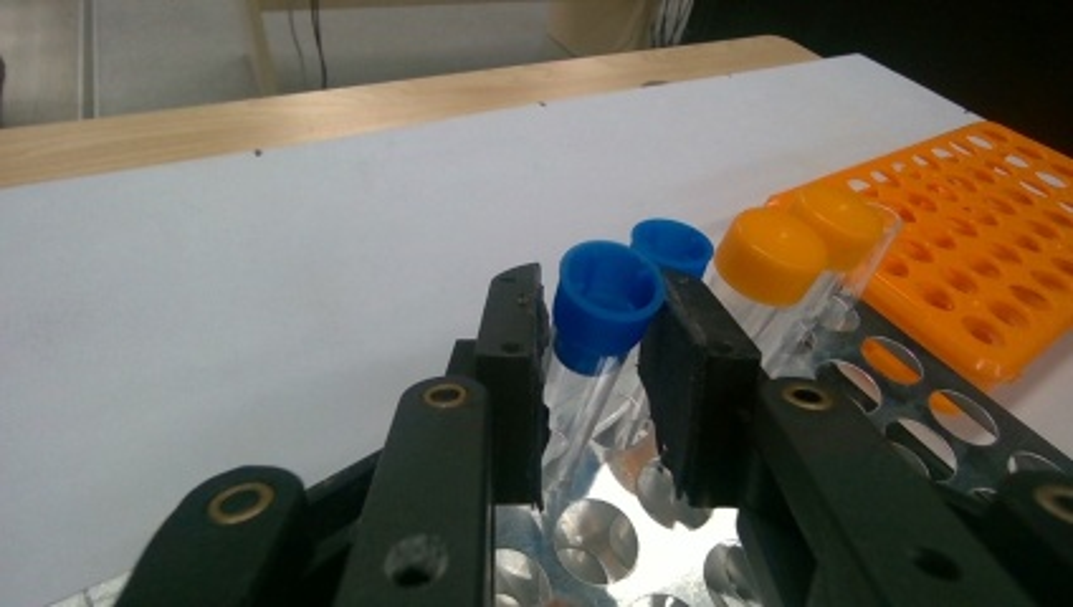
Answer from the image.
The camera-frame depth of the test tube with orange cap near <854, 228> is 12 cm.
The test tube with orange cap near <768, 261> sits 11 cm from the camera.
